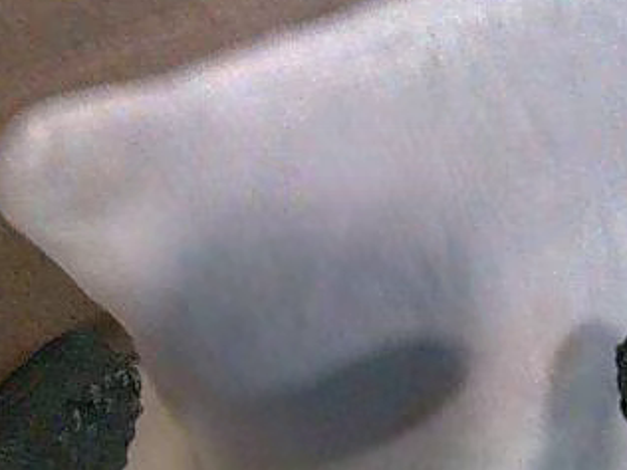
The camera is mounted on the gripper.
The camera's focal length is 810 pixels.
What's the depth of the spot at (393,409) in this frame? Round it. approx. 5 inches
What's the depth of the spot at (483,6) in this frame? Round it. approx. 6 inches
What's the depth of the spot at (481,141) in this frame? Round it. approx. 5 inches
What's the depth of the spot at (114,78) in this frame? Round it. approx. 5 inches
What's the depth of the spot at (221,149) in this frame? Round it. approx. 5 inches
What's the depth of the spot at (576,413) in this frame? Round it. approx. 5 inches
